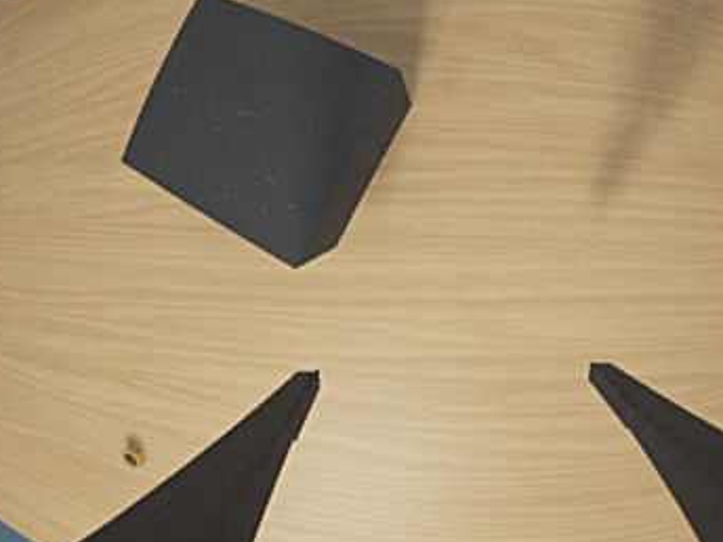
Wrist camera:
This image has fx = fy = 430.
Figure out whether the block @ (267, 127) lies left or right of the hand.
Left.
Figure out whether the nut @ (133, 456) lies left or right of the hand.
Left.
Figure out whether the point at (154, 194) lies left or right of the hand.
Left.
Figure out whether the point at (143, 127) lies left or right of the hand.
Left.
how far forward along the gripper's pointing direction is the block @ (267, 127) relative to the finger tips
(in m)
0.008 m.
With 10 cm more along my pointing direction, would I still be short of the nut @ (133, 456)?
No.
